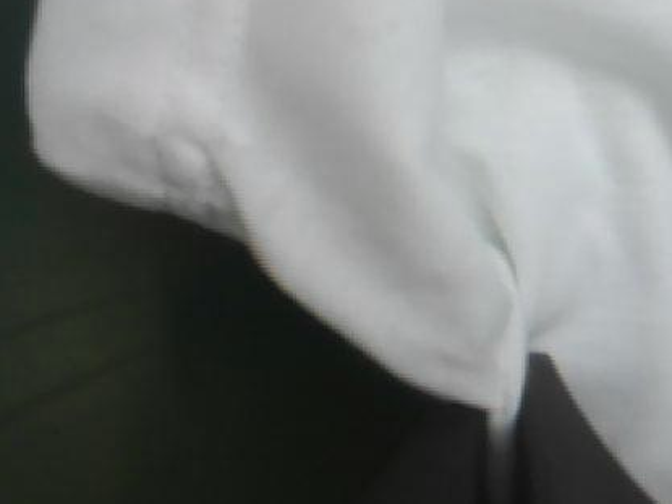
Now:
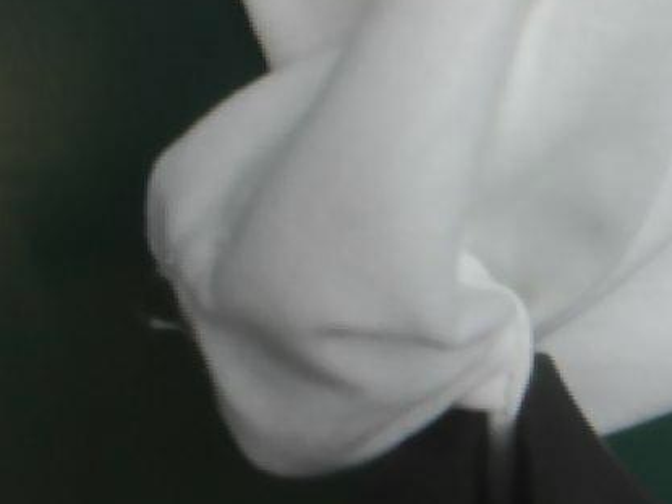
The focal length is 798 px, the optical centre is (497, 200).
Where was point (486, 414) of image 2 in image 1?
on the gripper
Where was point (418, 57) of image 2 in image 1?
out of view
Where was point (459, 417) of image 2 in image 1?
on the gripper
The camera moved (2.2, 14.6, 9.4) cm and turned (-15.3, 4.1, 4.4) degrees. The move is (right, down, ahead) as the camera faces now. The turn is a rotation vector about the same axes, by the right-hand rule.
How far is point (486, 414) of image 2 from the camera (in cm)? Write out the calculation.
Same point in image 1: it moves with the camera, so can't triangulate
Depth by eye ≈ 9.9 cm
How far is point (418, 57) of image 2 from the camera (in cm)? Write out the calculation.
Same point in image 1: out of view, so can't triangulate
Depth by eye ≈ 10.8 cm
